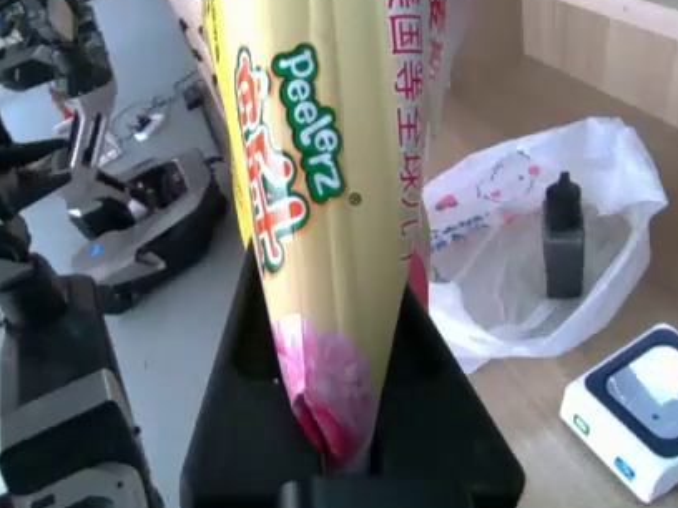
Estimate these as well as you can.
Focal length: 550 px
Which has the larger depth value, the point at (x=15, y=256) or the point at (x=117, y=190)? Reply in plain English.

I think the point at (x=117, y=190).

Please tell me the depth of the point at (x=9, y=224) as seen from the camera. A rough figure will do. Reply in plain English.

Estimated at 601 mm.

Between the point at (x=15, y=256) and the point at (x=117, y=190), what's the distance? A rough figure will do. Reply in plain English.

Best guess: 1379 mm.

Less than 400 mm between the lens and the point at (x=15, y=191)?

No.

